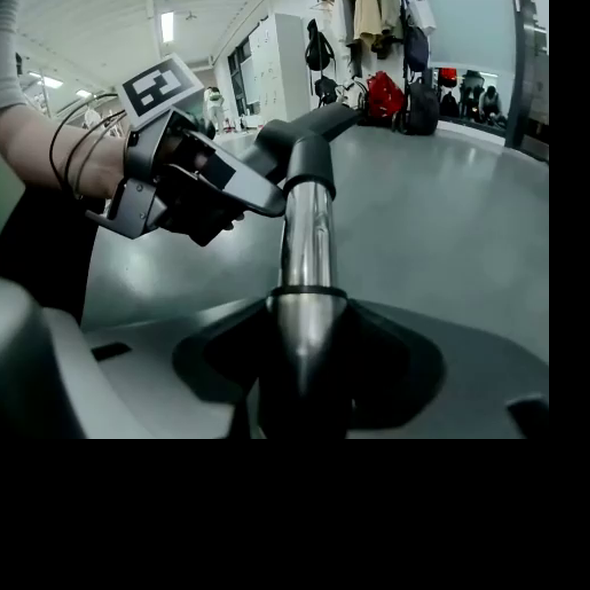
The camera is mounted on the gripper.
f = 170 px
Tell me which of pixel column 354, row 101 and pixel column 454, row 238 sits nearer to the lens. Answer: pixel column 454, row 238
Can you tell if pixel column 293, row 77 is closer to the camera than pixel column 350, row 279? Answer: no
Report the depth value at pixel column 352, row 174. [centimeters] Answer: 56.7 cm
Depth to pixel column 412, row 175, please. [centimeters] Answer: 49.0 cm
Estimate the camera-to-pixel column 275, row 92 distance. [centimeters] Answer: 223.2 cm
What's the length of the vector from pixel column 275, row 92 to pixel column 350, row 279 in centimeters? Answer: 280.8 cm
